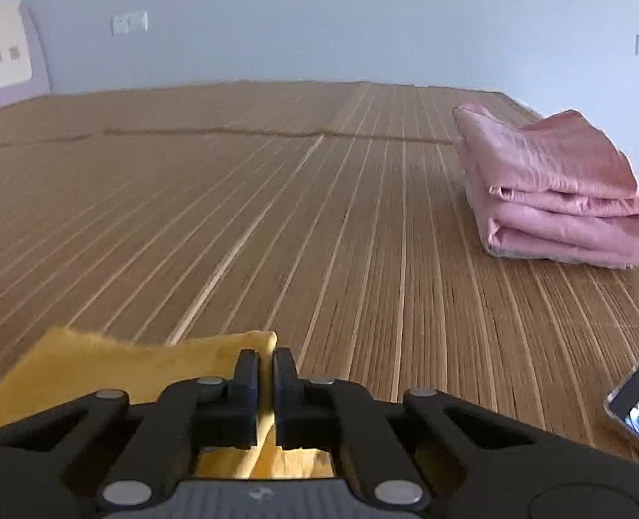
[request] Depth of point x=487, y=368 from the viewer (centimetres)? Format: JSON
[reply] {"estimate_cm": 25.7}
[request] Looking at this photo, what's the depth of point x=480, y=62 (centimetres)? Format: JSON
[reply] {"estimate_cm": 149.8}
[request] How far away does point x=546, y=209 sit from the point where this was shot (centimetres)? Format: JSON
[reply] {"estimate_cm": 35.3}
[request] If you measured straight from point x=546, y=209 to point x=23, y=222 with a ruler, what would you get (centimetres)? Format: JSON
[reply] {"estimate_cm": 53.0}
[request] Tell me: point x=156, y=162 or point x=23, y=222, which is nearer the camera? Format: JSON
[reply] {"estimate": "point x=23, y=222"}
